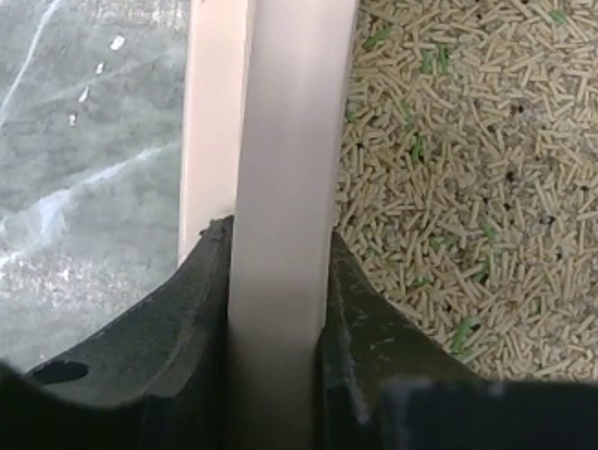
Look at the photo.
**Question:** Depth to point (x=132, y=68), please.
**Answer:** 232 mm

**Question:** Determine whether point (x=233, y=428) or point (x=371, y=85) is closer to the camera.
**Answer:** Point (x=233, y=428)

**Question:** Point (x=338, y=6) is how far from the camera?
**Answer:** 83 mm

